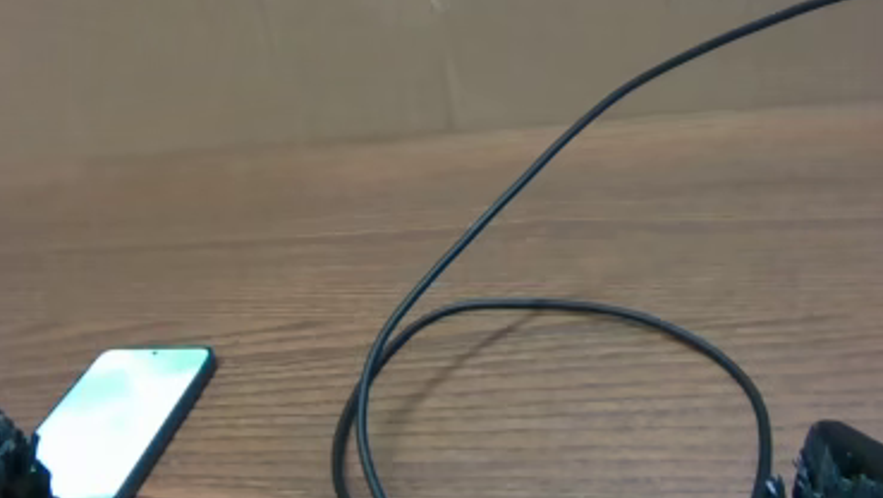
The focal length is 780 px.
Tell me whether the phone is left or right of the end effector. Answer: left
